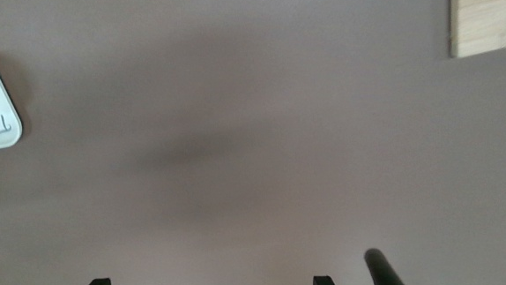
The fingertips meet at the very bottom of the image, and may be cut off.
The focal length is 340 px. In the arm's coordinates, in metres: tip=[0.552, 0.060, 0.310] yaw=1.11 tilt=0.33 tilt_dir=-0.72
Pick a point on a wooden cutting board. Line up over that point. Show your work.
Wooden cutting board: at (482, 5)
Going straight down, the gripper lands at: (243, 103)
Error right in the image: about 0.261 m
Error up in the image: about 0.114 m
Image right, in the arm's axes = (cos(yaw), sin(yaw)) = (cos(1.11), sin(1.11)) = (0.445, 0.896)
Image up, in the arm's axes = (-sin(yaw), cos(yaw)) = (-0.896, 0.445)
Move = error right * image right + error up * image up = 0.261 * (0.445, 0.896) + 0.114 * (-0.896, 0.445) = (0.014, 0.285) m
New position = tip + move = (0.552, 0.060) + (0.014, 0.285) = (0.566, 0.345) m
Length of the move = sqrt(0.014^2 + 0.285^2) = 0.285 m
Lined up to begin with (within 0.02 m)? 0.285 >= 0.02, so no
